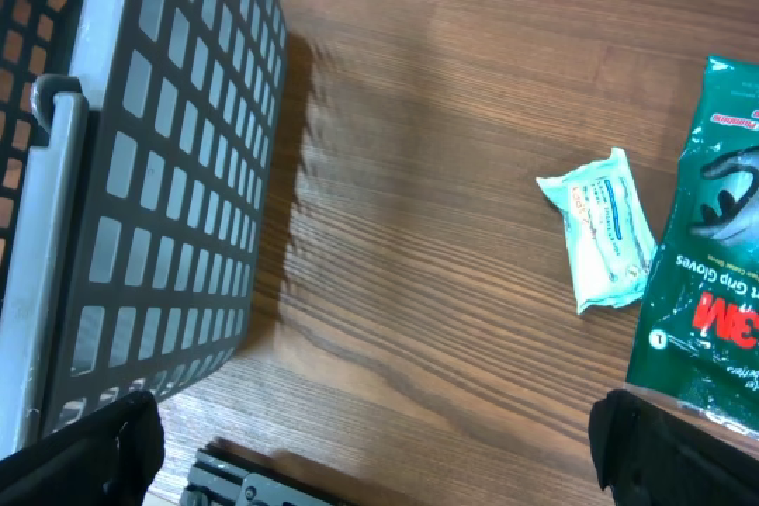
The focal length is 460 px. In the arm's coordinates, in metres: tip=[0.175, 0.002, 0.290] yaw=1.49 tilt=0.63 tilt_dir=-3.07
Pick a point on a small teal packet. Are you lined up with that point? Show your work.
Small teal packet: pixel (612, 246)
Where the gripper would land if lowered vertically: (419, 350)
Offset right in the image ≈ 0.153 m
Offset up in the image ≈ 0.084 m
Image right, in the arm's axes = (cos(yaw), sin(yaw)) = (cos(1.49), sin(1.49)) = (0.081, 0.997)
Image up, in the arm's axes = (-sin(yaw), cos(yaw)) = (-0.997, 0.081)
Move = offset right × image right + offset up × image up = 0.153 × (0.081, 0.997) + 0.084 × (-0.997, 0.081) = (-0.071, 0.159) m
Goal = tip + move = (0.175, 0.002) + (-0.071, 0.159) = (0.104, 0.161) m
Distance to move = √((-0.071)² + 0.159²) = 0.174 m
Lined up (within 0.02 m)? 0.174 ≥ 0.02, so no
